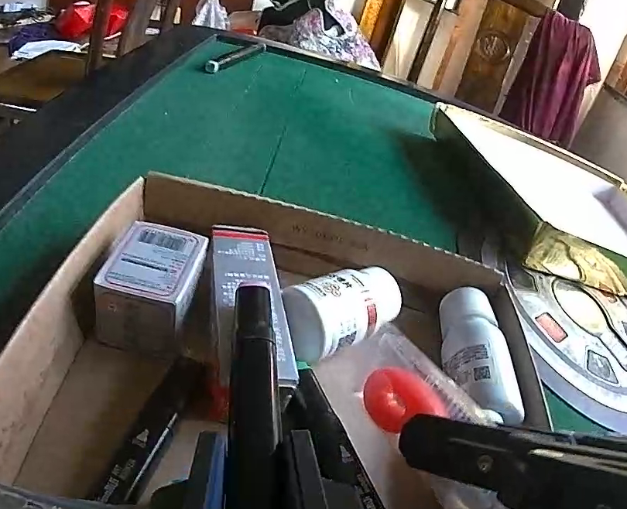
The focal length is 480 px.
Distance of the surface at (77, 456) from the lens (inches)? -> It's about 5.6 inches away.
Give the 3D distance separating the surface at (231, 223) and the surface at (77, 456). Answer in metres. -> roughly 0.136 metres
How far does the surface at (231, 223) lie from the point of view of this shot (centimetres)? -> Close to 23.8 centimetres.
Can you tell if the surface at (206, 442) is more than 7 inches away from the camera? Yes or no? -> no
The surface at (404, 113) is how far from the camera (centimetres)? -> Close to 55.8 centimetres.
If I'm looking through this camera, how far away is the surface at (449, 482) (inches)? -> Roughly 6.0 inches.
